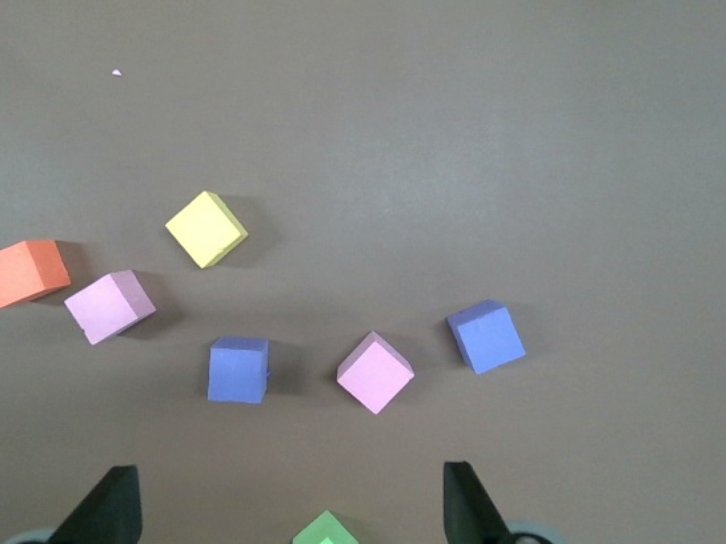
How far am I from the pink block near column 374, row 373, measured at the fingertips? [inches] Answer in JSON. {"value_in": 16.3}
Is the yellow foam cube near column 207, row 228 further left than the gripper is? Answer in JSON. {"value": true}
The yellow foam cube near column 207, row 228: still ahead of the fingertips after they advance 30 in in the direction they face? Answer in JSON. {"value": false}
